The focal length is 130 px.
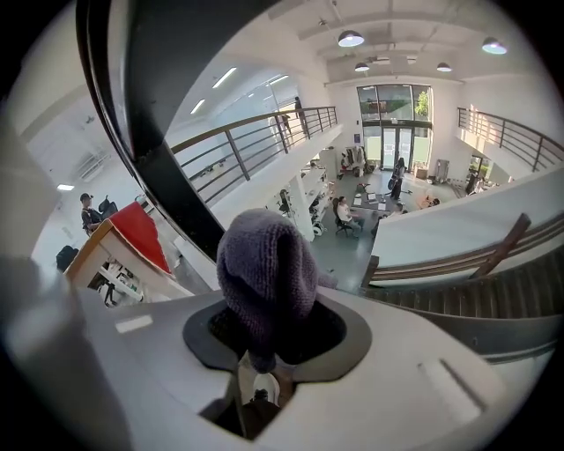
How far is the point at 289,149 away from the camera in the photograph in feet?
9.147

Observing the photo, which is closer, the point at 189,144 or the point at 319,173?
the point at 189,144

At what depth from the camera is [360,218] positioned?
3.447 metres

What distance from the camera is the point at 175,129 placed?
411.4 cm

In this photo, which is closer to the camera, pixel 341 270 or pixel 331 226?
pixel 341 270

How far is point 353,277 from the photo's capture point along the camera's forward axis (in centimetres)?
277.7

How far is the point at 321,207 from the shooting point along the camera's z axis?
14.228ft

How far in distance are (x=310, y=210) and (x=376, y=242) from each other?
2.350 metres

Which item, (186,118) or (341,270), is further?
(186,118)

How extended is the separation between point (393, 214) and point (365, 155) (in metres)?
4.176

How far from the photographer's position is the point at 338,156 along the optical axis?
19.602 ft

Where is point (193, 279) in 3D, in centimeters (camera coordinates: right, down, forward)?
(-71.9, 45.3, 91.5)

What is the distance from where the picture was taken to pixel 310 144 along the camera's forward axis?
3.005 metres

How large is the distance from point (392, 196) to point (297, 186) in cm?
384.9

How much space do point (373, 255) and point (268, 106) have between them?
205.27 inches

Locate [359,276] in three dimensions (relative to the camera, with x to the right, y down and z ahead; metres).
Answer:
(1.805, 1.228, 2.750)

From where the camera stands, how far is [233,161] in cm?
176.1
